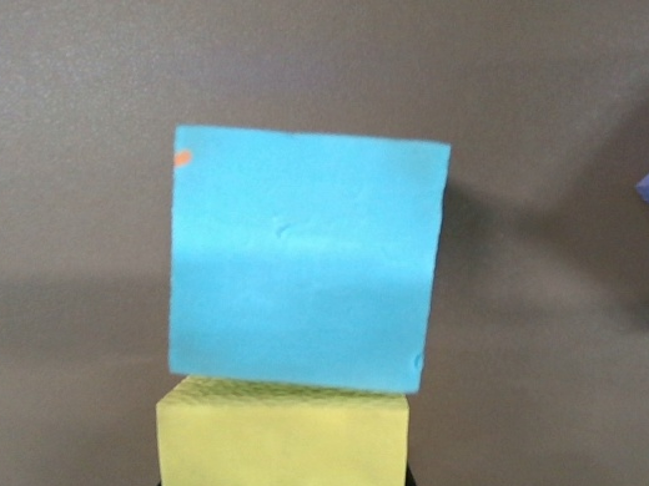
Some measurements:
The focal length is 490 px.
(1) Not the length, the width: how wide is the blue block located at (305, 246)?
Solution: 5.8 cm
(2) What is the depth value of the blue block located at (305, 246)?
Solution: 10.8 cm
